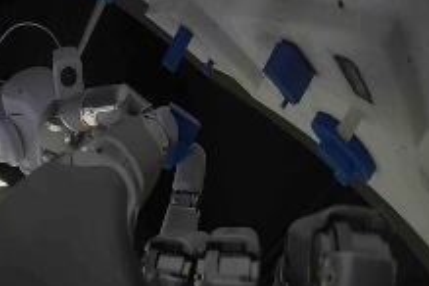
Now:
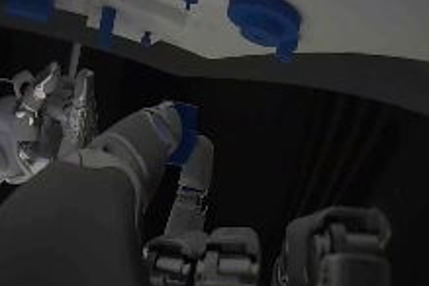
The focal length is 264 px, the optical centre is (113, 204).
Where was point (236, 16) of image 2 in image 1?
[319, 131]
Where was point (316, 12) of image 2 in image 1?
[390, 180]
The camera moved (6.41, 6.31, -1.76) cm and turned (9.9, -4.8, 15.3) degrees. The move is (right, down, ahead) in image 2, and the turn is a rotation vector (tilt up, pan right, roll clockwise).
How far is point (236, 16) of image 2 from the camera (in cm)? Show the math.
Same point in image 1: (319, 131)
Lens distortion: too large to triangulate
Depth ≈ 18.6 cm
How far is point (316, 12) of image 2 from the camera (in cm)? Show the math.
Same point in image 1: (390, 180)
Lens distortion: too large to triangulate
Depth ≈ 13.9 cm
